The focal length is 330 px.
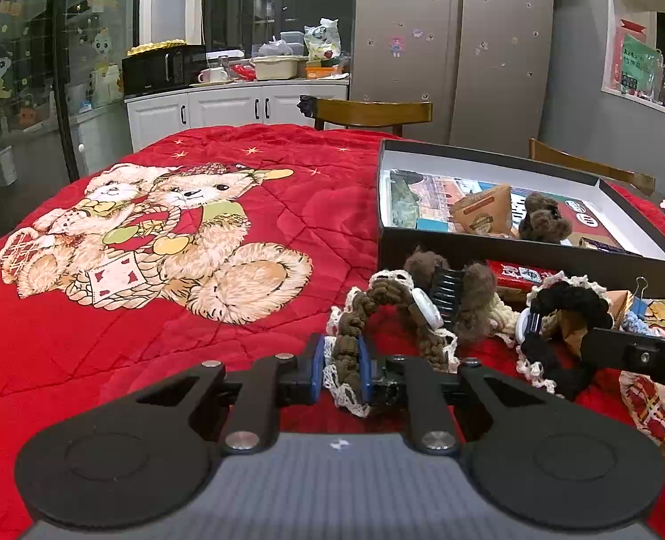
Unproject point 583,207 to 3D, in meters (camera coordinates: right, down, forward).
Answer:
(0.324, -0.080, 0.332)

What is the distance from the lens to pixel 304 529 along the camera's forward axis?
38 millimetres

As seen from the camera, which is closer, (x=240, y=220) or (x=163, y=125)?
(x=240, y=220)

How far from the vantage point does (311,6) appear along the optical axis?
1.67 m

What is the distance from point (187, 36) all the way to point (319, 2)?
93.6 cm

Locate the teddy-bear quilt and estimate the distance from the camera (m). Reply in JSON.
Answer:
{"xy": [164, 234], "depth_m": 0.270}

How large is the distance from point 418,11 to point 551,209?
1335 millimetres

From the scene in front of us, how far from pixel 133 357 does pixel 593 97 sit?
1.63 meters

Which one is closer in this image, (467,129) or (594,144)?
(594,144)

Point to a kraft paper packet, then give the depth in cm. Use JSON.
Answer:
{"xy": [484, 212], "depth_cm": 24.2}

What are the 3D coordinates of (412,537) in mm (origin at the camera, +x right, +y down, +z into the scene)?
(11, 40, 36)

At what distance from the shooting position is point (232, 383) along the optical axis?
0.09 meters

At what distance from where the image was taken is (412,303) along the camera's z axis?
15.5cm

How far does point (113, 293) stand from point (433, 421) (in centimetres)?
22.9

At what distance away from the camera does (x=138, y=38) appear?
1624 millimetres

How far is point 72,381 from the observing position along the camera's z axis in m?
0.14

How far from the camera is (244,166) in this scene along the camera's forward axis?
415 mm

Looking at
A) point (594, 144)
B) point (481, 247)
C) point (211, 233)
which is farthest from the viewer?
point (594, 144)

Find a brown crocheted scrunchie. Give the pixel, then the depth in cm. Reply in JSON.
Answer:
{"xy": [377, 296], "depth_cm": 15.2}

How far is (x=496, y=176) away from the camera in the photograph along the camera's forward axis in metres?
0.37

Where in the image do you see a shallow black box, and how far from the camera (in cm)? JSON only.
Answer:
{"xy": [519, 252], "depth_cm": 19.6}
